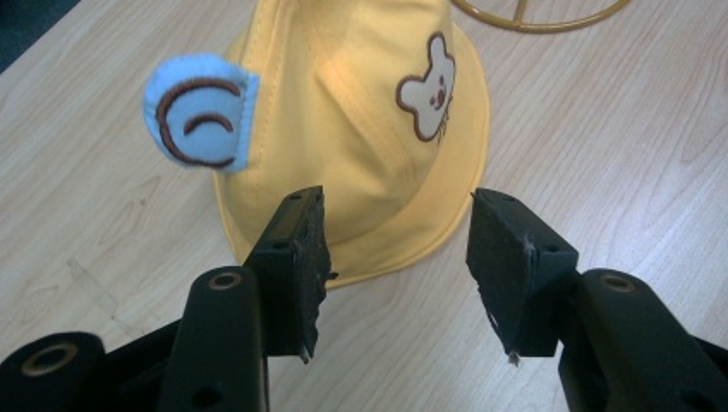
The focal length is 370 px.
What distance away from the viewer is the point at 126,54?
310mm

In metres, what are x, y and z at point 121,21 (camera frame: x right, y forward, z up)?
(-0.212, 0.322, 0.161)

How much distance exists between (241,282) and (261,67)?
9.8 cm

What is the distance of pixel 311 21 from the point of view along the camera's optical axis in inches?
6.11

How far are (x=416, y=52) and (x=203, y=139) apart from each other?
0.313 ft

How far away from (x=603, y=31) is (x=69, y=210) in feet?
1.322

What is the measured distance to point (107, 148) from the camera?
0.930ft

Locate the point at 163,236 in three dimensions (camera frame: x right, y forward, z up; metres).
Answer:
(-0.137, 0.255, -0.020)

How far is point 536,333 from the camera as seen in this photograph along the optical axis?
0.255 feet

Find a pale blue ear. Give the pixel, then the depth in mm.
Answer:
(200,110), 130 mm

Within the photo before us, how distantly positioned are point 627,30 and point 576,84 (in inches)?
2.28

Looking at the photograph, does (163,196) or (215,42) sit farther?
(215,42)

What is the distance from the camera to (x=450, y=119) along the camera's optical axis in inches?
8.93

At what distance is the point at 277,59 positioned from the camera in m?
0.142

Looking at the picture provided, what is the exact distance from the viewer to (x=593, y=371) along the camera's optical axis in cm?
6.4

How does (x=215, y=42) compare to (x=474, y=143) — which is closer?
(x=474, y=143)

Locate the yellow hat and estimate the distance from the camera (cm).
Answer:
(361, 129), 16.3 cm

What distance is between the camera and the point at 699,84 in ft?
0.778
